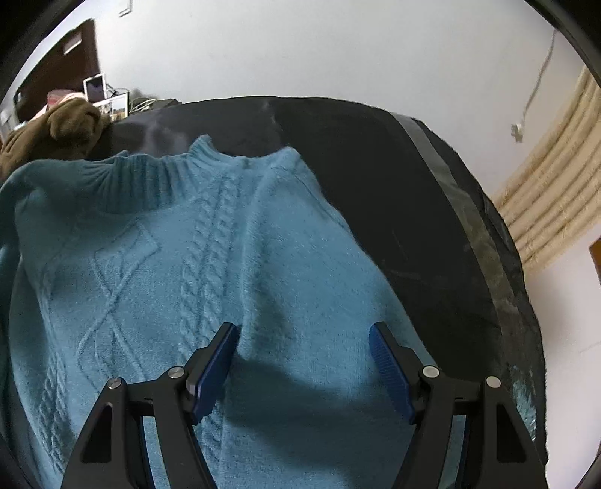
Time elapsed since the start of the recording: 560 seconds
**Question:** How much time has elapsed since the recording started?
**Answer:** 560 seconds have elapsed since the recording started.

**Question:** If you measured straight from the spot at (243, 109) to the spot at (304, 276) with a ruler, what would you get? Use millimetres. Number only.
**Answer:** 276

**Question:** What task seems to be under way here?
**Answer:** The gripper seems to be handling a piece of clothing, perhaps to fold it.

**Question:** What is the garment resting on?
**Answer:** A surface with a black covering

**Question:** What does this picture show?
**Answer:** A black two-fingered gripper with blue pads is held over a blue cable-knit sweater lying on a black covering, with a pale wall and a curtain in the background.

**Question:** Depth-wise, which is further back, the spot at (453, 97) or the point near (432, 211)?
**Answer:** spot at (453, 97)

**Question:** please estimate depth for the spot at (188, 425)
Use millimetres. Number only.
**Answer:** 49

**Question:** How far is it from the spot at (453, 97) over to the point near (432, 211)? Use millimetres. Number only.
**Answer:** 650

